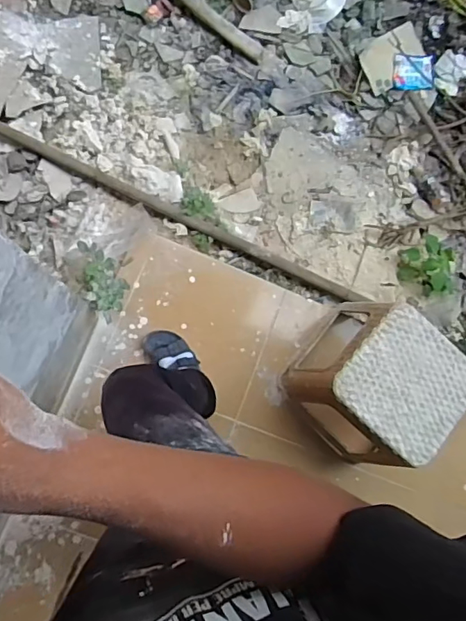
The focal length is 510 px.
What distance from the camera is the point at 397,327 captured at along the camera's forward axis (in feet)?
3.641

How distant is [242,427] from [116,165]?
0.812 meters

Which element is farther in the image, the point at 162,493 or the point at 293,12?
the point at 293,12

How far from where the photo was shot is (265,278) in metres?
1.470

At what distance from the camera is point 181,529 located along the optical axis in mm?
304

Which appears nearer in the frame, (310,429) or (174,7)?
(310,429)

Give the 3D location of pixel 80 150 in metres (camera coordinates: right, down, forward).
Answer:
(-0.432, -0.457, 1.428)

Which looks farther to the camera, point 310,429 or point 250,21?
point 250,21

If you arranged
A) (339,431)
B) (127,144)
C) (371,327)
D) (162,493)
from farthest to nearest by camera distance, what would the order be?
1. (127,144)
2. (339,431)
3. (371,327)
4. (162,493)

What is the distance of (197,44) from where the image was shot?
1514 mm

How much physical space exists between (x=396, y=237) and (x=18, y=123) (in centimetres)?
114.4

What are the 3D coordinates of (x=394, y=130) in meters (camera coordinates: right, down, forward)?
(0.494, -0.549, 1.503)

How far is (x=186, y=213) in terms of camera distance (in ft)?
4.717

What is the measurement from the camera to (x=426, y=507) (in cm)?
138.8

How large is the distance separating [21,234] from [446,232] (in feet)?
4.031

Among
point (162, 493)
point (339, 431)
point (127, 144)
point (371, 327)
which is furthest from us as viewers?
point (127, 144)

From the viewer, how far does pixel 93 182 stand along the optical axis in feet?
4.729

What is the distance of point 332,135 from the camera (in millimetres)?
1498

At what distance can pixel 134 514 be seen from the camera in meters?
0.289

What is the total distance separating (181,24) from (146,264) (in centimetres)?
76.5

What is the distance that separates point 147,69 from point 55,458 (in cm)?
148.7

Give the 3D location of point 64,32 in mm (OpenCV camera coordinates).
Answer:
(-502, -831, 1482)

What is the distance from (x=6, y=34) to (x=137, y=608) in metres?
1.598
